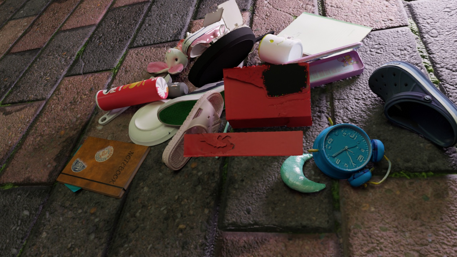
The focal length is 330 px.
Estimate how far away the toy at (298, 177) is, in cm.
71.8
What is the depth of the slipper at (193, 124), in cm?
84.1
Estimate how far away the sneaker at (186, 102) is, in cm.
92.8
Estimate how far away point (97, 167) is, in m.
0.909
